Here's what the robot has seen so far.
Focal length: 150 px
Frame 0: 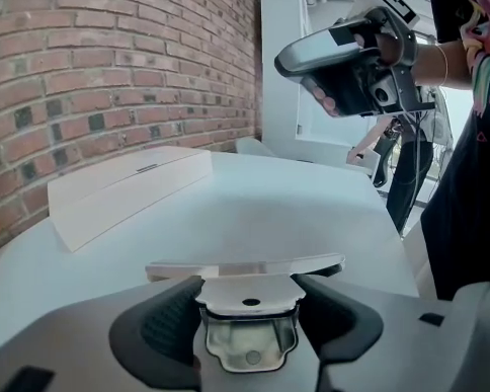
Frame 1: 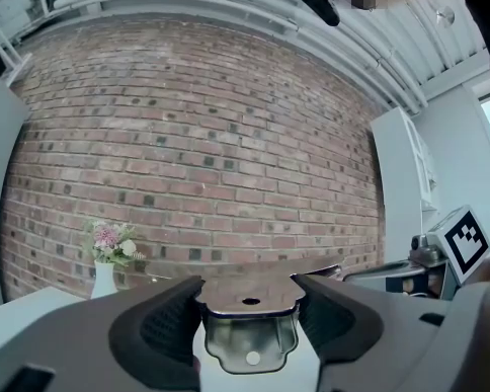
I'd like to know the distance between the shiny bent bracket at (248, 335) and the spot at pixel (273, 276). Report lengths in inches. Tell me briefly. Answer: It's about 1.5 inches.
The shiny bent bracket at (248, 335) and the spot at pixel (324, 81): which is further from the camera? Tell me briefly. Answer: the spot at pixel (324, 81)
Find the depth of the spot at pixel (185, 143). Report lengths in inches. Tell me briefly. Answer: It's about 23.4 inches away.
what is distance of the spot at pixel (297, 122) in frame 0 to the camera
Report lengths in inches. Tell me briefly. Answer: The depth is 38.3 inches.
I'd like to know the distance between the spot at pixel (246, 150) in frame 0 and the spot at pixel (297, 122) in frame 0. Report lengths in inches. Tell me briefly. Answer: Roughly 17.9 inches.
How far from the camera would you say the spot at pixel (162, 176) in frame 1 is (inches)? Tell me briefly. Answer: Looks like 21.6 inches.
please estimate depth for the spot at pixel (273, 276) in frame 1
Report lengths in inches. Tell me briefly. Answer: 3.4 inches from the camera.
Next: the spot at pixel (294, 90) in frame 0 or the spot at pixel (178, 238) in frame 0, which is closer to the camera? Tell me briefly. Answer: The spot at pixel (178, 238) in frame 0 is closest.
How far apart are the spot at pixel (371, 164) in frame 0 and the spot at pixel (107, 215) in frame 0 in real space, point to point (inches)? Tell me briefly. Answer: They're about 51.5 inches apart.
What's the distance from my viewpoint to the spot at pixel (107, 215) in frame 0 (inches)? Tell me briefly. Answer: It's about 7.4 inches away.
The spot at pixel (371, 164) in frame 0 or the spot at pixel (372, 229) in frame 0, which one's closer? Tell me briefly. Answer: The spot at pixel (372, 229) in frame 0, I think.
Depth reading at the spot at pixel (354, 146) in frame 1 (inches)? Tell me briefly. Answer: About 37.4 inches from the camera.
